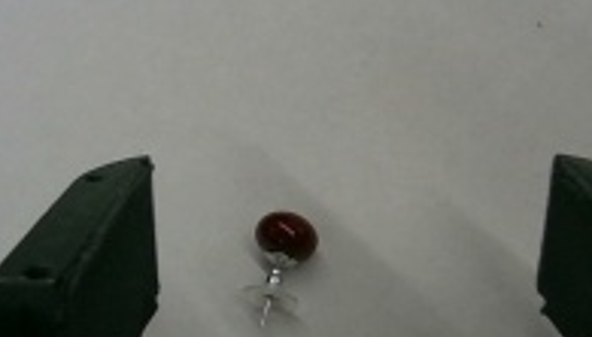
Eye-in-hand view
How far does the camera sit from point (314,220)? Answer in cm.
12.9 cm
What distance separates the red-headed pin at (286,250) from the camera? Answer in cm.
12.0 cm
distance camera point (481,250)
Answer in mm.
123 mm
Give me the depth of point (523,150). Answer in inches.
5.2 in
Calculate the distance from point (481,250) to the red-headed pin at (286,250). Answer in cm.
3.6 cm
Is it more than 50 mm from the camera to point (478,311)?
yep
